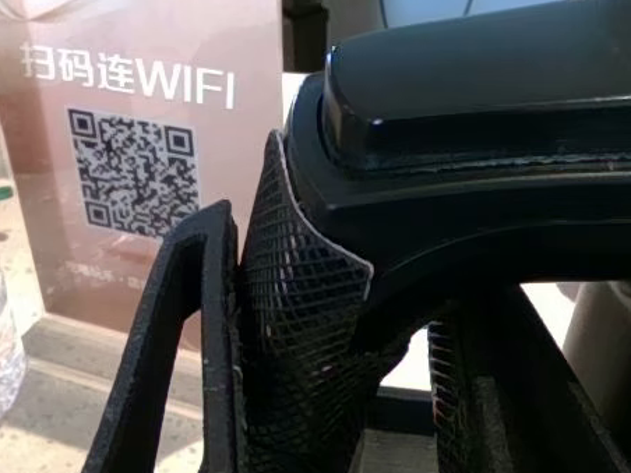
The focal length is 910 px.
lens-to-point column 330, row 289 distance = 106 mm
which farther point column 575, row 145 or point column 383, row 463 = point column 383, row 463
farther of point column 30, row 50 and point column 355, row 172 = point column 30, row 50
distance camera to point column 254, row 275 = 118 mm
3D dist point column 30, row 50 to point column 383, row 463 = 169 mm
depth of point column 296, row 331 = 111 mm
